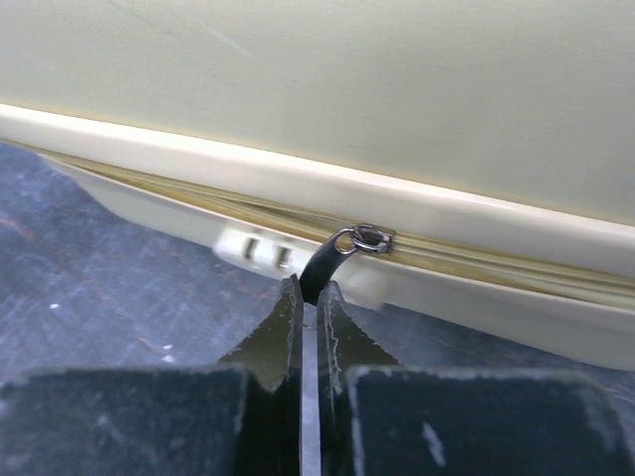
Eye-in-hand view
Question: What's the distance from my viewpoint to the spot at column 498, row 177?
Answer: Approximately 10 centimetres.

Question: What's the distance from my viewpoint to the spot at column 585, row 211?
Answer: Approximately 10 centimetres.

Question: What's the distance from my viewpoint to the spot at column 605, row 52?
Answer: Approximately 7 centimetres.

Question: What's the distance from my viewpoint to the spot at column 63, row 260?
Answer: Approximately 33 centimetres.

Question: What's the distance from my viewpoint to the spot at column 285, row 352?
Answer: Approximately 8 centimetres.

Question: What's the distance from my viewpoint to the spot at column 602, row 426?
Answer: Approximately 3 centimetres.

